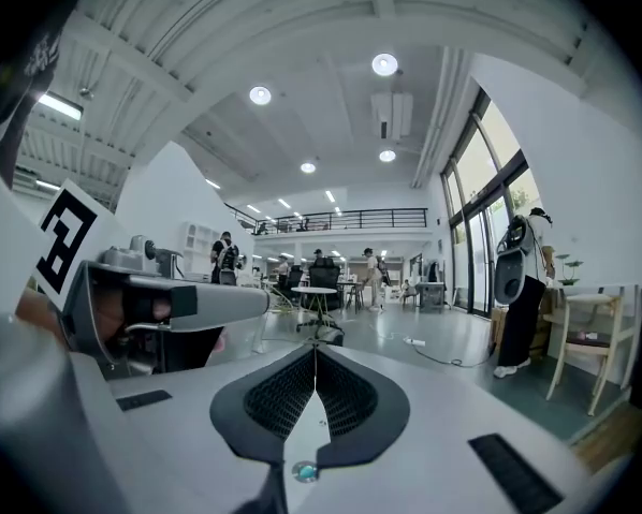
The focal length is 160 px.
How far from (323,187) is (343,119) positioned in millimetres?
2787

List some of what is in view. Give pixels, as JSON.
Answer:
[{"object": "sink drain", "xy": [301, 472]}]

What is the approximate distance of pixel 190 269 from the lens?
3.03m

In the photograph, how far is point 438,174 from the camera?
178.28 inches

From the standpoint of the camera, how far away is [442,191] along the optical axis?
4430 millimetres

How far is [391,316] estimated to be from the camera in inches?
130.73

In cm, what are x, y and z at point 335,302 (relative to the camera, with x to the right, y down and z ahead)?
(19.7, 61.1, 214.2)

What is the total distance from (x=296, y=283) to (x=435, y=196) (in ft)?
17.20

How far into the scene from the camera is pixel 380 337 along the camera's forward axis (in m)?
2.01

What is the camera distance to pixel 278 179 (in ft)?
22.08

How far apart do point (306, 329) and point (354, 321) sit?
1074 millimetres

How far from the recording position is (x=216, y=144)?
475.4 cm

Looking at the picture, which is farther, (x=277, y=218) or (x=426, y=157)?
(x=277, y=218)

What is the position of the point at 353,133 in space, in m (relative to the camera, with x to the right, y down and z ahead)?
(1.023, -3.879, 4.393)

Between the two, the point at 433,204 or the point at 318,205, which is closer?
the point at 433,204

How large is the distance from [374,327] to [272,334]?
163.0 centimetres

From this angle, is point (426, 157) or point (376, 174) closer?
point (426, 157)

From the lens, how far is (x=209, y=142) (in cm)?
460.2
